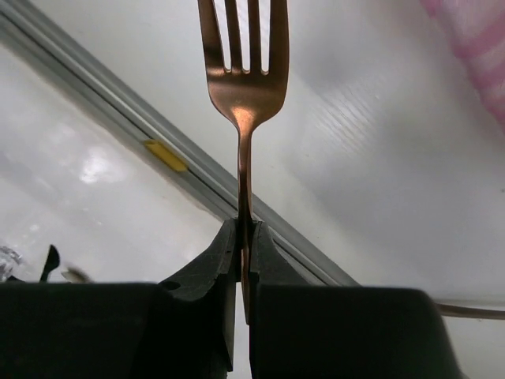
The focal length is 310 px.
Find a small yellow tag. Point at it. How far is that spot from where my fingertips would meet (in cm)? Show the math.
Where the fingertips would meet: pixel (247, 227), depth ~ 14.9 cm
Small yellow tag: pixel (155, 146), depth ~ 25.3 cm
Ahead = object depth - fingertip depth = 25.3 - 14.9 = 10.4 cm
Right of the fingertips ~ -8.0 cm
Down from the fingertips ~ -5.2 cm
Straight-line distance = sqrt(ahead**2 + right**2 + down**2) = sqrt(10.4**2 + (-8.0)**2 + (-5.2)**2) = 14.1 cm
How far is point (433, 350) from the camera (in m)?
0.029
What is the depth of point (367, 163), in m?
0.196
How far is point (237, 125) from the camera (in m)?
0.111
